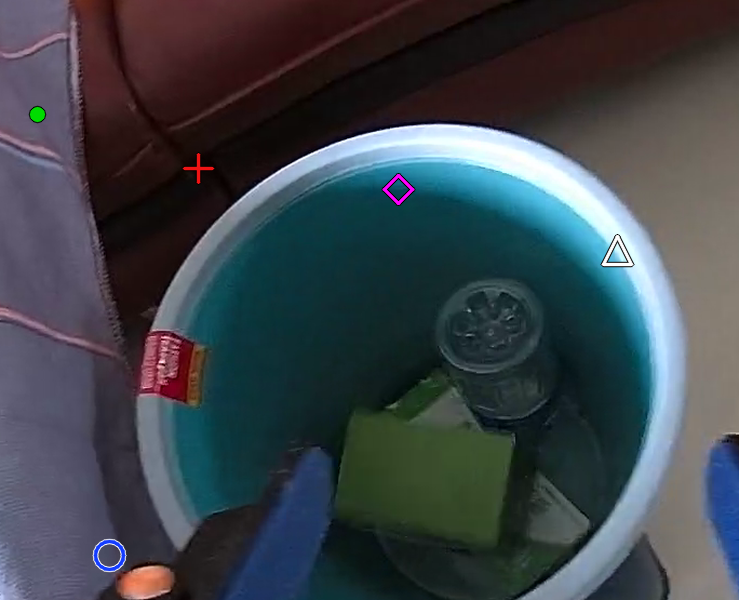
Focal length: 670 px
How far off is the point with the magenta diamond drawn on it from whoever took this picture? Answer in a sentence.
From where the picture was taken, the point with the magenta diamond drawn on it is about 13.0 inches away.
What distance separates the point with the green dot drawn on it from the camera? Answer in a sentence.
From the lens, the point with the green dot drawn on it is about 16.9 inches away.
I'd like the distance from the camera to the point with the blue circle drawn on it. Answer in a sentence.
The point with the blue circle drawn on it sits 9.5 inches from the camera.
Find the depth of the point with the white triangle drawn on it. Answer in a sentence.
The z-distance from the camera to the point with the white triangle drawn on it is 10.0 inches.
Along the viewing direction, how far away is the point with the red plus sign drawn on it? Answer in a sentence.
In camera coordinates, the point with the red plus sign drawn on it has a depth of 23.3 inches.
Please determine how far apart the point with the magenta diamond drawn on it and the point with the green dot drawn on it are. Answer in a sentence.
The 3D distance between the point with the magenta diamond drawn on it and the point with the green dot drawn on it comes to 11.4 inches.
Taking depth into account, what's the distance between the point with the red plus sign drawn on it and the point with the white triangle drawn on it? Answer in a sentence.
Straight-line distance, the point with the red plus sign drawn on it to the point with the white triangle drawn on it: 17.2 inches.
